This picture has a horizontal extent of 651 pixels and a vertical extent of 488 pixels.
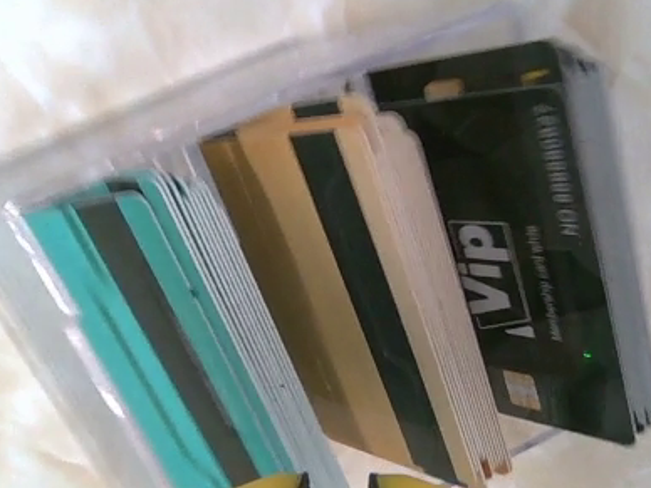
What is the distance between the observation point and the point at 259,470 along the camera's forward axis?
140 millimetres

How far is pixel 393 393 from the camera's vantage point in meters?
0.146

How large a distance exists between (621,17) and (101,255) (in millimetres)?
186

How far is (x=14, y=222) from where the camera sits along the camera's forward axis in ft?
0.381

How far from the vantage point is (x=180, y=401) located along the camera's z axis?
0.441 feet

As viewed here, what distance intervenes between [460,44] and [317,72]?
47 millimetres

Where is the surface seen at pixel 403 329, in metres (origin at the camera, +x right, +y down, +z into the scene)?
(0.016, 0.017, 0.132)

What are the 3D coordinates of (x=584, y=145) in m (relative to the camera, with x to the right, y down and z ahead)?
(0.047, -0.018, 0.118)

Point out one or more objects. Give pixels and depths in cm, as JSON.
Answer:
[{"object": "credit cards", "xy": [354, 284], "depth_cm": 13.4}]

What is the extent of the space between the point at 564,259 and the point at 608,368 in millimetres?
27

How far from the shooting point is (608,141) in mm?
120

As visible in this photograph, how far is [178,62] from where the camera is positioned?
6.45 inches

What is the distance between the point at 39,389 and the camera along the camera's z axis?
169 mm

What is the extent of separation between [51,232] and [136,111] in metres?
0.054

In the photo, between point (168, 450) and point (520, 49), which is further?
point (168, 450)

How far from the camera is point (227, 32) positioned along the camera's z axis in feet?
0.548

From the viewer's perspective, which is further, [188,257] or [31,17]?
[31,17]

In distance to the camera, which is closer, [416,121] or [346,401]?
[416,121]
